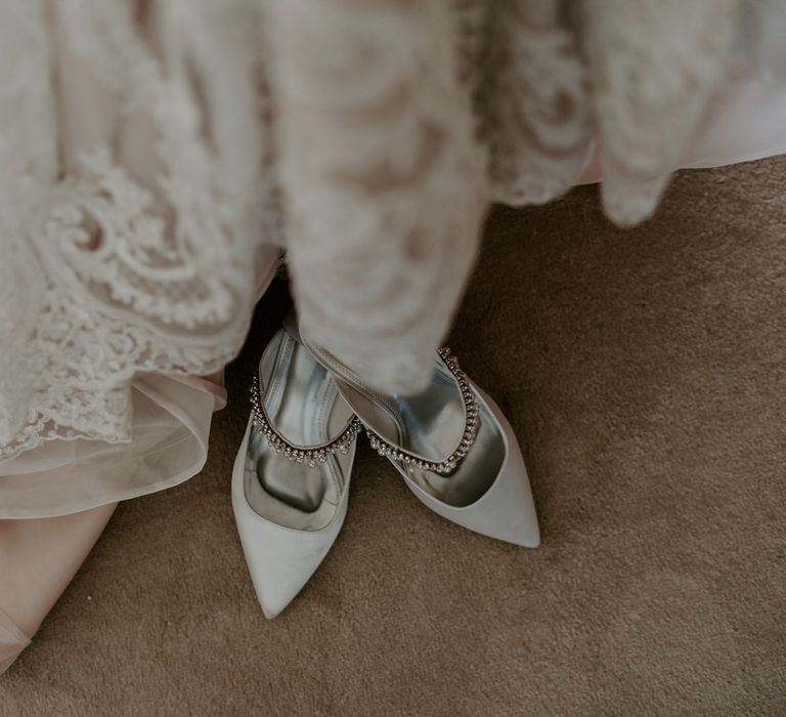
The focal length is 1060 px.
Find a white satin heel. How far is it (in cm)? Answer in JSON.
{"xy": [292, 472], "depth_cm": 72.9}
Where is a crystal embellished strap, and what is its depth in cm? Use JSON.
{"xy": [465, 439], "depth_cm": 69.4}
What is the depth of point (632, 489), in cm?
73.6
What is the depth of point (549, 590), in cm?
72.0
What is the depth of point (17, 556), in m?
0.698
